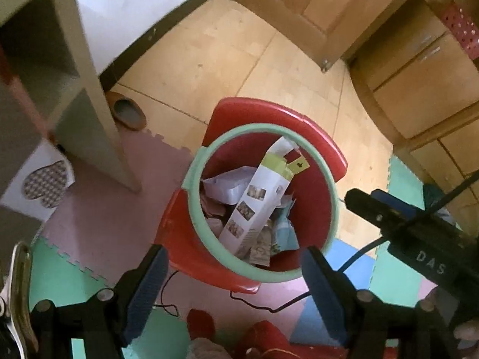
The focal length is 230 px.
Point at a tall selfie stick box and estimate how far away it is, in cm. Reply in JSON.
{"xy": [273, 175], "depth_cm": 35.9}
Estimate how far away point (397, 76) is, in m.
0.874
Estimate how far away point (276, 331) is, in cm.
63.1
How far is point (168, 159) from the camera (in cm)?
81.4
